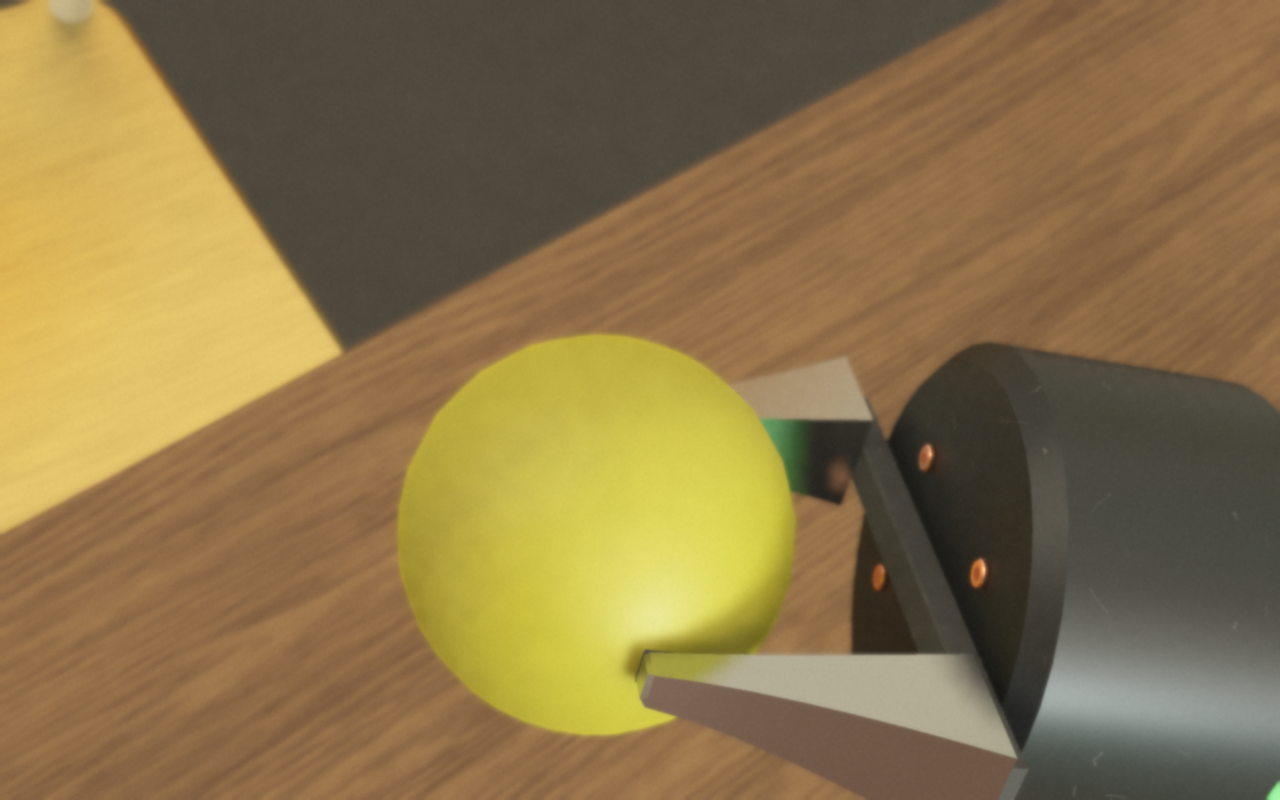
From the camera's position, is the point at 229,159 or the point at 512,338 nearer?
the point at 512,338

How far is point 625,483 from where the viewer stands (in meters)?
0.27

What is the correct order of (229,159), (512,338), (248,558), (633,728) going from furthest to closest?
(229,159) > (512,338) > (248,558) > (633,728)

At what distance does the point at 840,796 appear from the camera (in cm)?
57.1

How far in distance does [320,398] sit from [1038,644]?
0.36 metres

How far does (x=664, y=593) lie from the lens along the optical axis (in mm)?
274

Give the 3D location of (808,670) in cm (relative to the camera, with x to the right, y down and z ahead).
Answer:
(2.6, 4.1, 27.7)

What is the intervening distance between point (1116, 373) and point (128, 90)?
3.368 feet

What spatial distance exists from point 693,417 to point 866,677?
0.157 feet

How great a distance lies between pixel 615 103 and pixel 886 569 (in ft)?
5.35

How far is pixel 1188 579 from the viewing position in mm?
284

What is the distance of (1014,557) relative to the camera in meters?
0.29

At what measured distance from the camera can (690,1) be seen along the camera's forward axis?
2.03 meters

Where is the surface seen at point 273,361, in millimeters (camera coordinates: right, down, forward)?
(-231, -24, 1142)

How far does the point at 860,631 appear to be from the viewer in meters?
0.35

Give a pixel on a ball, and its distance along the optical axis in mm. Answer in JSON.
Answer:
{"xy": [592, 528], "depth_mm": 271}

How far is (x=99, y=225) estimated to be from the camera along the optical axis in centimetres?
116.1

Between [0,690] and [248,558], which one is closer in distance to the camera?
[0,690]
